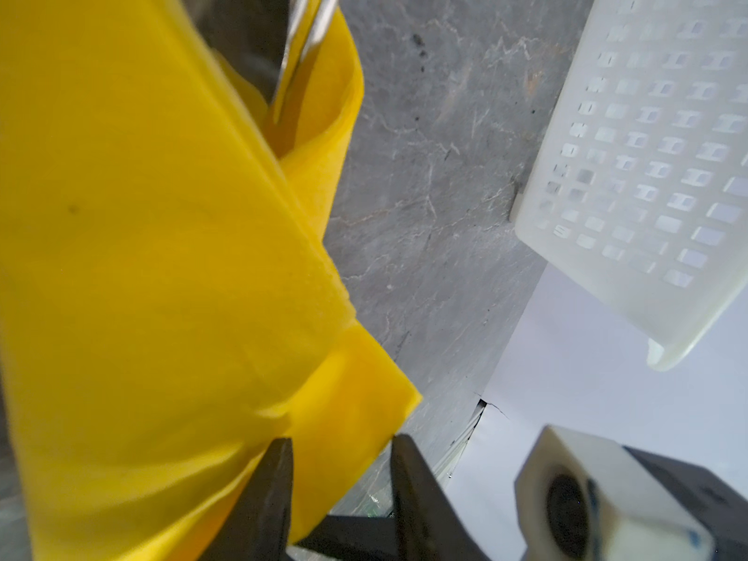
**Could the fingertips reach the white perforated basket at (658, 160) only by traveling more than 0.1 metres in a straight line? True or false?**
True

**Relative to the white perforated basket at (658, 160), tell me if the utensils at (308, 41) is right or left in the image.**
Left

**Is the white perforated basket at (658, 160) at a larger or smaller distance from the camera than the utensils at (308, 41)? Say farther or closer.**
Farther

